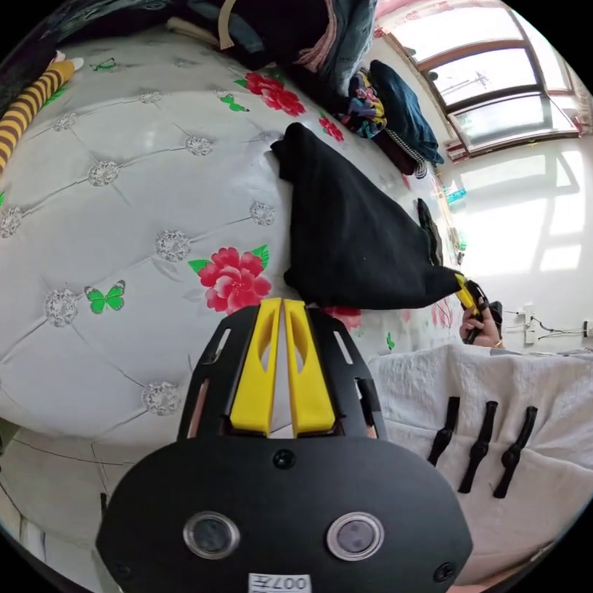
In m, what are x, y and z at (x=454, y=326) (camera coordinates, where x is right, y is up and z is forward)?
(0.979, -0.177, 1.035)

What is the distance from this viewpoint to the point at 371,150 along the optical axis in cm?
54.1

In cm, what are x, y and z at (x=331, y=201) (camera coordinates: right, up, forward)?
(5.1, 13.8, 27.7)

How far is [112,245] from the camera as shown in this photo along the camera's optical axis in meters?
0.14

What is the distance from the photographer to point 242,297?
0.718ft

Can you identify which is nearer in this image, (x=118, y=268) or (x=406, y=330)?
(x=118, y=268)

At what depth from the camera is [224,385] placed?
69 millimetres

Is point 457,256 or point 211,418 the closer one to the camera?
point 211,418

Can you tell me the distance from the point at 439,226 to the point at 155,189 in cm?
147.8

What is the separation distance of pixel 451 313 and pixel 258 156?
124.8cm

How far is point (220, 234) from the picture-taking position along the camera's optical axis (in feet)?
0.69

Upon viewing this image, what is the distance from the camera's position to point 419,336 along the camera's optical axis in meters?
0.56

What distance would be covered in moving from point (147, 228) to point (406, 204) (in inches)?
31.46

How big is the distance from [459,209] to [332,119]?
202.0cm

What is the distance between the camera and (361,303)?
1.010ft

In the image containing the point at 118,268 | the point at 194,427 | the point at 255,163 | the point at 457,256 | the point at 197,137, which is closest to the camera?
the point at 194,427

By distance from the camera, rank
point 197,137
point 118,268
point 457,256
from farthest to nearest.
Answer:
point 457,256, point 197,137, point 118,268

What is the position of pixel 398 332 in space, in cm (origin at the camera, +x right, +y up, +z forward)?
(24.3, -8.3, 44.9)

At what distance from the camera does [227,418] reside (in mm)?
60

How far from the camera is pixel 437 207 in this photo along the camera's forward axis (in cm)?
119.0

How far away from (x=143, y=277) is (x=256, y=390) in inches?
6.40

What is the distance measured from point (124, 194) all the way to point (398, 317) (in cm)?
54.4

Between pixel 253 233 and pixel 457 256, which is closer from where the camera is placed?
pixel 253 233
